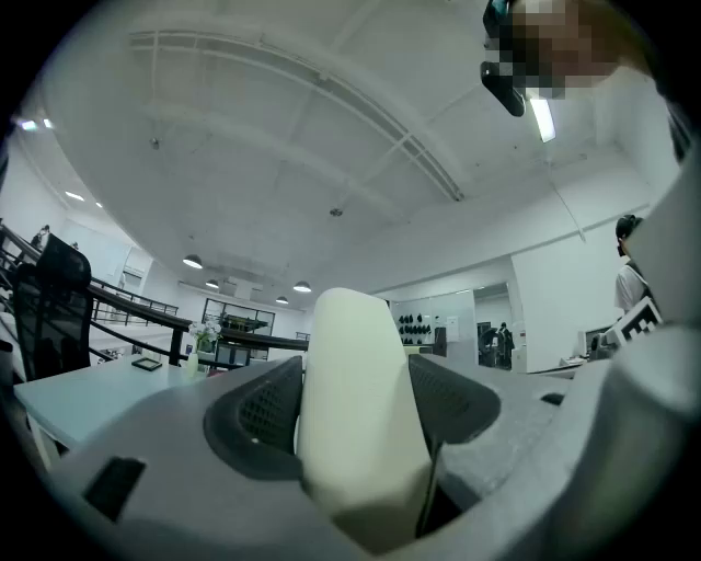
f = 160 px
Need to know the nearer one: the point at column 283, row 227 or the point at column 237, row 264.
point at column 283, row 227
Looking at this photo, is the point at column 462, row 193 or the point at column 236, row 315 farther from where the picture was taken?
point at column 236, row 315
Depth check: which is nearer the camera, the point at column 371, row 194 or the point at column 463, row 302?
point at column 371, row 194
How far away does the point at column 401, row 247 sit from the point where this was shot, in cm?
329
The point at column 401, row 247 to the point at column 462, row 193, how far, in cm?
152
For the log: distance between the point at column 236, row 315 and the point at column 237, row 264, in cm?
246
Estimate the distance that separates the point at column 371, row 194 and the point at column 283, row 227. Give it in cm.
225
